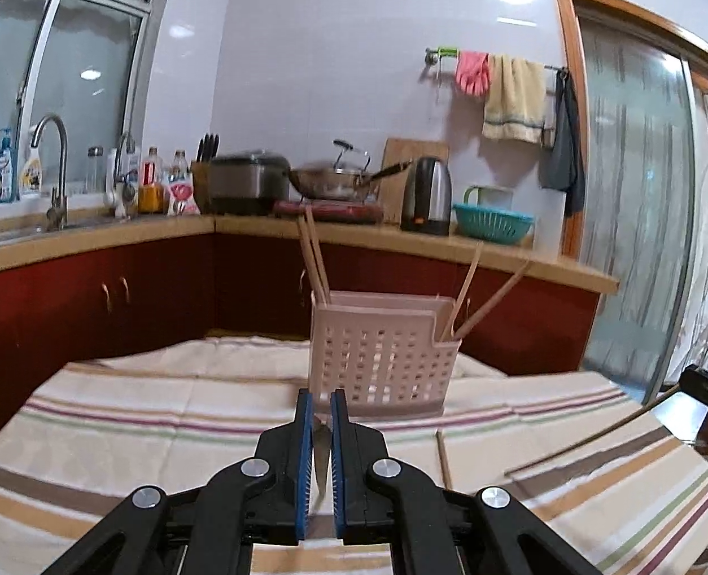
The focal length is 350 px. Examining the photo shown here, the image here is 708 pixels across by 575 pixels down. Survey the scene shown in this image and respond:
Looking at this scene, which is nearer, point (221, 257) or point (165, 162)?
point (221, 257)

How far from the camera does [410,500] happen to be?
6.5 cm

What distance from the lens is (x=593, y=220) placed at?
4.304 feet

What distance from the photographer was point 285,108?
1.440 m

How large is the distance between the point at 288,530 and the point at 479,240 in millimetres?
1094

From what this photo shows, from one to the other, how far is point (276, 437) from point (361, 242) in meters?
0.776

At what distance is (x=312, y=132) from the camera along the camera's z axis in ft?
4.667

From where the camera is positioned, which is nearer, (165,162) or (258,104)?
(165,162)

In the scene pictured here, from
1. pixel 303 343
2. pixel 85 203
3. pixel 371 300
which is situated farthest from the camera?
pixel 85 203

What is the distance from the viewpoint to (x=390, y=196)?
1.311 meters

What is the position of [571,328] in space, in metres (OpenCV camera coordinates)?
(0.530, 0.087, 0.723)

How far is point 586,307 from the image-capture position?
27.56 inches

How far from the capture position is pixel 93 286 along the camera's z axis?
61.1cm

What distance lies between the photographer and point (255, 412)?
1.292 ft

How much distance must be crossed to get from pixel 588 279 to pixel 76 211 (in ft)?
5.260

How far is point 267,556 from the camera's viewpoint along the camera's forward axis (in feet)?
0.665

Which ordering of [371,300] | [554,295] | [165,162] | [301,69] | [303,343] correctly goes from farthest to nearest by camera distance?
1. [301,69]
2. [165,162]
3. [554,295]
4. [303,343]
5. [371,300]

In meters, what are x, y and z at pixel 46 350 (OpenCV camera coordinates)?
(-0.629, 0.117, 0.497)

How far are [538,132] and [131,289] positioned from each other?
4.586ft

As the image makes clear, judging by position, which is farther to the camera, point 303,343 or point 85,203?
point 85,203

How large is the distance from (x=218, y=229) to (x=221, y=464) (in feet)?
2.703

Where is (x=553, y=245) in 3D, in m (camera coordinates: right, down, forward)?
(0.659, -0.149, 1.007)

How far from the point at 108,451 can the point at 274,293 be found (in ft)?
2.370
